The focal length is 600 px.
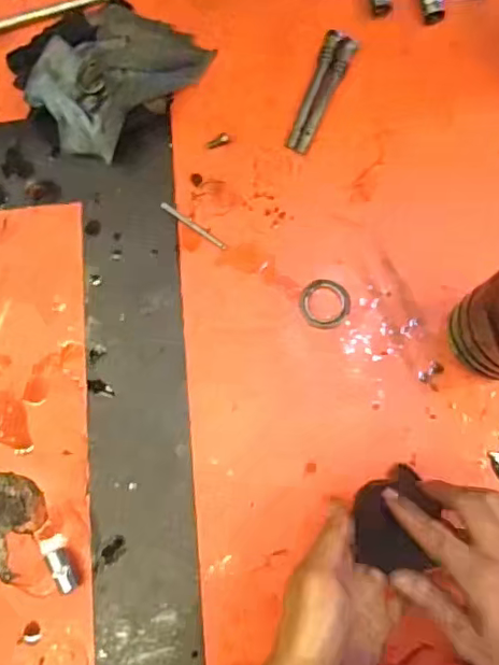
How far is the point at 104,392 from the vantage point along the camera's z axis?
61.4 centimetres

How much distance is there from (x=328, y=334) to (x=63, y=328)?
270 mm

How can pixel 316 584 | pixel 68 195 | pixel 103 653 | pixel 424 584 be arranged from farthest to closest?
pixel 68 195 > pixel 103 653 > pixel 424 584 > pixel 316 584

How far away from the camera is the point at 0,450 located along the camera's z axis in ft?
2.027

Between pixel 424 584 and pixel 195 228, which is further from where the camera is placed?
pixel 195 228

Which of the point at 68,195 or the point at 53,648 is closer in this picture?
the point at 53,648

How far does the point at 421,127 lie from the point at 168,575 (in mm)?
522

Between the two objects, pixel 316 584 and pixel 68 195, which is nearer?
pixel 316 584

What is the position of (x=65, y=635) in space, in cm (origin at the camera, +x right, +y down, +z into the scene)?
(-17.5, 28.7, 58.4)

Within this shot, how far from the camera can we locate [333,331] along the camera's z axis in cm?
59.8

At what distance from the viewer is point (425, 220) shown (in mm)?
622

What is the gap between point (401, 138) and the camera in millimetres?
629

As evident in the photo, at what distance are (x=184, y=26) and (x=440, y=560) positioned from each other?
1.955 feet

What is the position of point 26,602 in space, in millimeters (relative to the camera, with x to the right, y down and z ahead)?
(-216, 261, 596)

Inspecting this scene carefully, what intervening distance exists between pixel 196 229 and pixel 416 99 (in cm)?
27.4

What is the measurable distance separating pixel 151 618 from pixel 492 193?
54.5 centimetres

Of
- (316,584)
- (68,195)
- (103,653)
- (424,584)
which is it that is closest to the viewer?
(316,584)

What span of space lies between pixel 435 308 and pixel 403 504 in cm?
23.5

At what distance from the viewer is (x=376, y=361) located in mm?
594

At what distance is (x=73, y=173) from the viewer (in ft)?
2.115

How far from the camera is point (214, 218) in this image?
629mm

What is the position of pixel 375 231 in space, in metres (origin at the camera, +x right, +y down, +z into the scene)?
(0.132, -0.105, 0.621)

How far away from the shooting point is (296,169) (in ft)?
2.065
